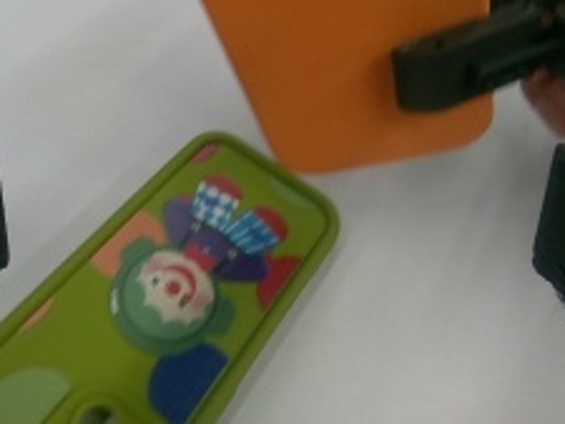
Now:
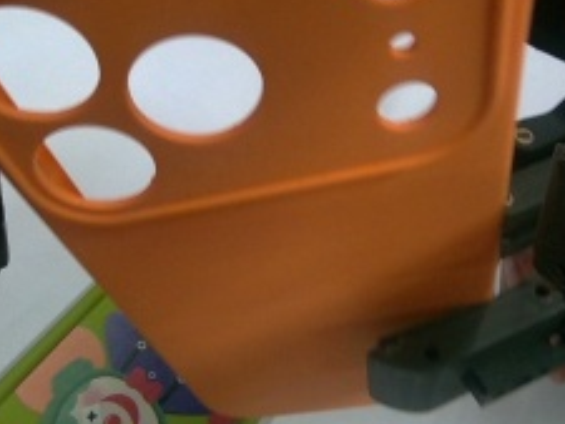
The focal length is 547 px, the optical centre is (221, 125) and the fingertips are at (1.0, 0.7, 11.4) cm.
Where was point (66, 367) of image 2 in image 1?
[132, 242]
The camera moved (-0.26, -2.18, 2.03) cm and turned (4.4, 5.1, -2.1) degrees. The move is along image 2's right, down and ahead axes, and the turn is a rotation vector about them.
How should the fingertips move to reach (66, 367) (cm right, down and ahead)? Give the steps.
Match in image 1: (132, 242)
Lens distortion: small
Corrected for the turn = (132, 242) rotated by (-4.4, -5.1, 2.1) degrees = (74, 285)
Disparity in y = 285 - 367 = -82 px
Pixels from centre = 285 - 125 = 160 px
Depth = (focal length * move down - pixels from centre * move ahead) / disparity = (547 * (-2.18) - 160 * 2.03) / (-82) = (-1192.46 - 324.8) / (-82) = -1517.26 / (-82) = 18.5 cm
Right of the camera = (x - centre x) * depth / focal length = (66 - 221) * 18.5 / 547 = -5.2 cm
Down from the camera = (y - centre y) * depth / focal length = (367 - 125) * 18.5 / 547 = 8.2 cm
From the fingertips = (right, down, depth) - fingertips = (-5.2, 8.2, 18.5) - (1.0, 0.7, 11.4) = (-6.2, 7.5, 7.1) cm
If I closed now, would that point be between the fingertips? no
